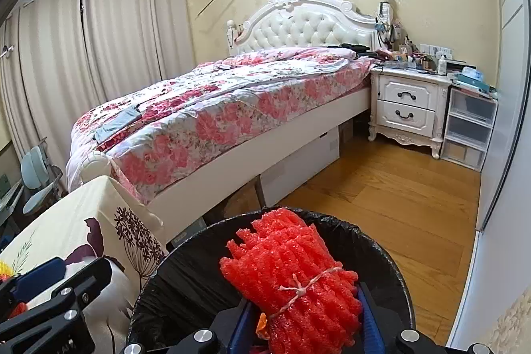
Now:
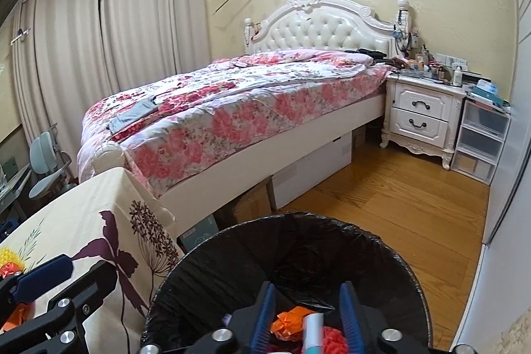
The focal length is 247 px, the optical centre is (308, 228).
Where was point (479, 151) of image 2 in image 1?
[468, 139]
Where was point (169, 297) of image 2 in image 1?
[153, 298]
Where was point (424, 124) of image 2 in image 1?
[411, 115]
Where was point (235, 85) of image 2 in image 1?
[218, 87]
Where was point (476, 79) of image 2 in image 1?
[460, 67]
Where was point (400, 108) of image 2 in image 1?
[386, 100]
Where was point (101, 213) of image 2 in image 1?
[86, 220]
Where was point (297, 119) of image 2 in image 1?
[282, 117]
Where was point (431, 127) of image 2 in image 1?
[418, 118]
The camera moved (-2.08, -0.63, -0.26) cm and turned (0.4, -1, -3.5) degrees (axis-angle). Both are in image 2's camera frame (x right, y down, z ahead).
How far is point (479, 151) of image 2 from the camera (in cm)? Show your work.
Same point in image 1: (468, 139)
Lens distortion: too large to triangulate
Depth: about 128.3 cm
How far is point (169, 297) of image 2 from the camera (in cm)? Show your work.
Same point in image 1: (153, 298)
Lens distortion: too large to triangulate
Depth: about 22.3 cm
